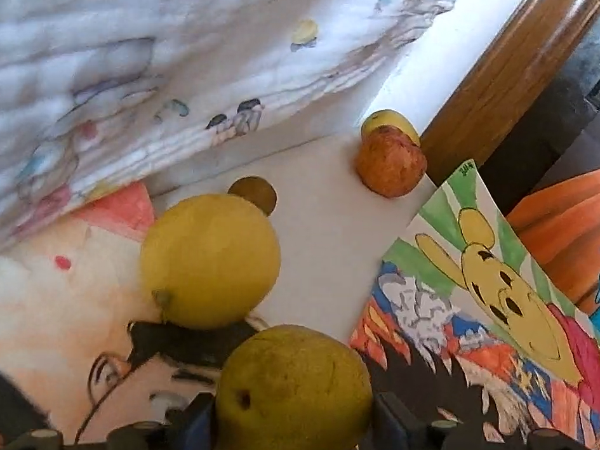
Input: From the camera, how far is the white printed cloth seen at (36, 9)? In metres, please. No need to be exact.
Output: 0.07 metres
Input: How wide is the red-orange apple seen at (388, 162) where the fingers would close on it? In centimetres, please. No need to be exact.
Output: 6 centimetres
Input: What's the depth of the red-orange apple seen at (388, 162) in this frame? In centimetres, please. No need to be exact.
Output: 39 centimetres
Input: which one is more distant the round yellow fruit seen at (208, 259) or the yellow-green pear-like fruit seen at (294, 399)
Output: the round yellow fruit
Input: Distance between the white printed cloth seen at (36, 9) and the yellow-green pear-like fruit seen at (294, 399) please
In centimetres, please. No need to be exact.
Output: 11 centimetres
